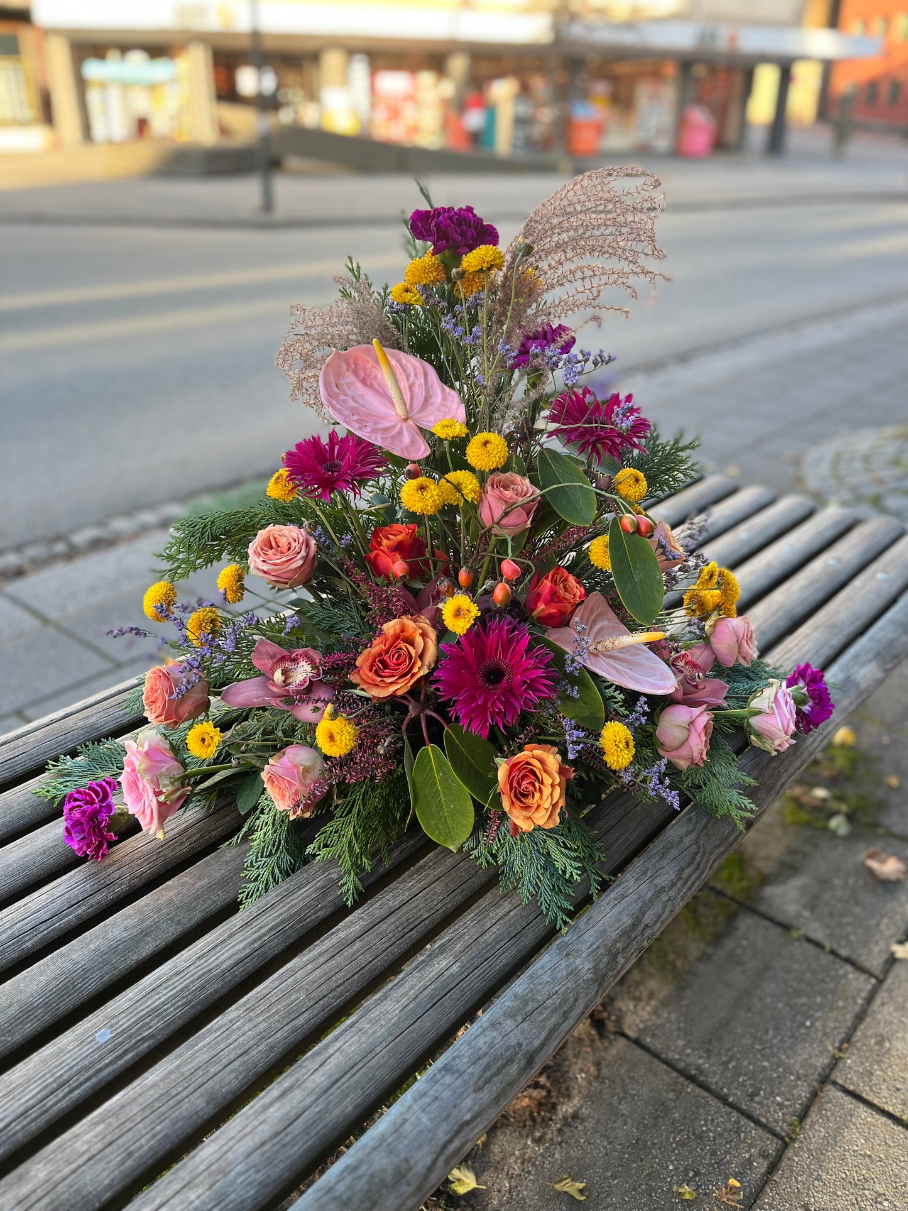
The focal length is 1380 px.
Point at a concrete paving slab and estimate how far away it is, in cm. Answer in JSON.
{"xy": [747, 1015], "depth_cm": 157.4}
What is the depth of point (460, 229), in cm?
121.6
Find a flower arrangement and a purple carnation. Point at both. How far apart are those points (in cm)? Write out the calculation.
Flower arrangement: pixel (453, 587), depth: about 124.2 cm
Purple carnation: pixel (452, 229), depth: about 121.5 cm
Offset across the image: about 31.5 cm
Depth offset = 124.2 - 121.5 = 2.7 cm
Total distance = sqrt(offset across the image^2 + depth offset^2) = sqrt(31.5^2 + 2.7^2) = 31.6 cm
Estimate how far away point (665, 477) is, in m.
1.374
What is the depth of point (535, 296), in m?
1.231
